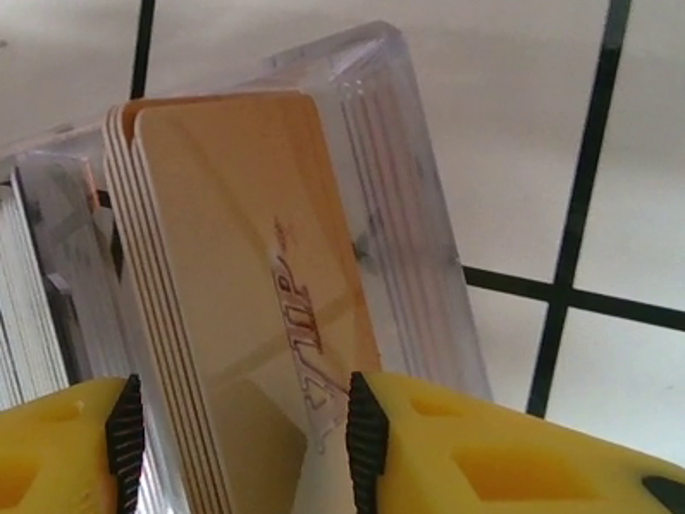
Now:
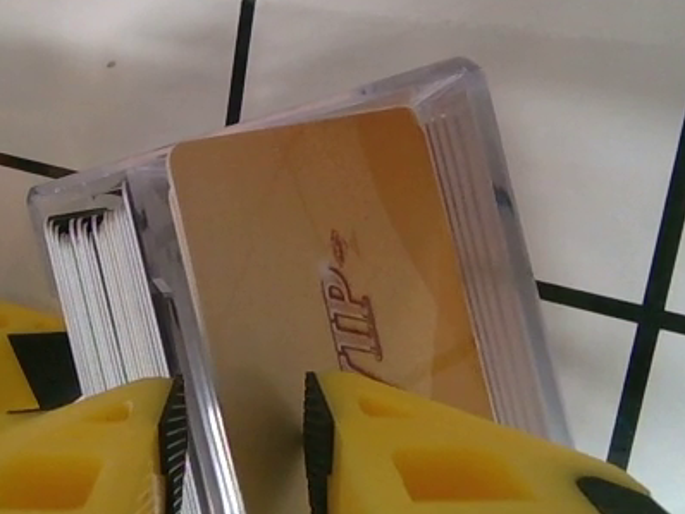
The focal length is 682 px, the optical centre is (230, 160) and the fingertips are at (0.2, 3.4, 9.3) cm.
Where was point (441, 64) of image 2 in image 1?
[361, 29]
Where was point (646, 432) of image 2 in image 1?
[557, 406]
